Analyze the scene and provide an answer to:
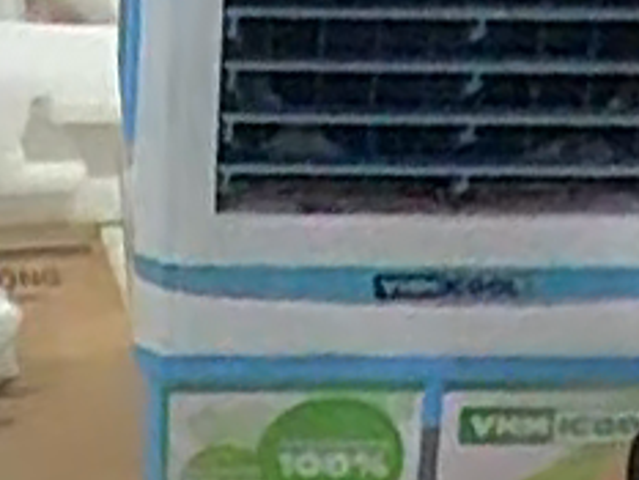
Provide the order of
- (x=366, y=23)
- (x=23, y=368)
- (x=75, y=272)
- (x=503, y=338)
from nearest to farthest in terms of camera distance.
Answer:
1. (x=366, y=23)
2. (x=503, y=338)
3. (x=23, y=368)
4. (x=75, y=272)

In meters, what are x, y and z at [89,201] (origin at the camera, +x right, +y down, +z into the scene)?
(-0.312, -0.052, 2.303)

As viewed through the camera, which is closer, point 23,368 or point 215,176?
point 215,176

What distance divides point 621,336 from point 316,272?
0.811 ft

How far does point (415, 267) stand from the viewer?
125.8cm

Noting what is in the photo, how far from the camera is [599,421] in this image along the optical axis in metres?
1.351

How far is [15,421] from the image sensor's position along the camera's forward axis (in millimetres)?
1796

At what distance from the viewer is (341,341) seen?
1.278m

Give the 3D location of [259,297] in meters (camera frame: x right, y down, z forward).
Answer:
(-0.044, 0.042, 1.237)

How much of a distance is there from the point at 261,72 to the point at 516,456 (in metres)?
0.388

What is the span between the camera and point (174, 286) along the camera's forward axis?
121.3 cm

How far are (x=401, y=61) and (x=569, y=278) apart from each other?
0.219 m

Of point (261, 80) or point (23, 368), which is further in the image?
point (23, 368)

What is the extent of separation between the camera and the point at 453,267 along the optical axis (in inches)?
49.81

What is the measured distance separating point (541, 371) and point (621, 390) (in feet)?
0.220

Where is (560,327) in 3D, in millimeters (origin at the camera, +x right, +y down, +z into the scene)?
(179, 65, 1301)

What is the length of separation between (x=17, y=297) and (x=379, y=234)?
33.28 inches

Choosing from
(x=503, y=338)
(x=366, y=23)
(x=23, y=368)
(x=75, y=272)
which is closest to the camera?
(x=366, y=23)

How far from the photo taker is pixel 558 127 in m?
1.241

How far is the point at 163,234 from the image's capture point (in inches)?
47.80

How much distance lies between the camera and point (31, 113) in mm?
2043

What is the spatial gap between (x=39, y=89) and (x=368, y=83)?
3.174 ft
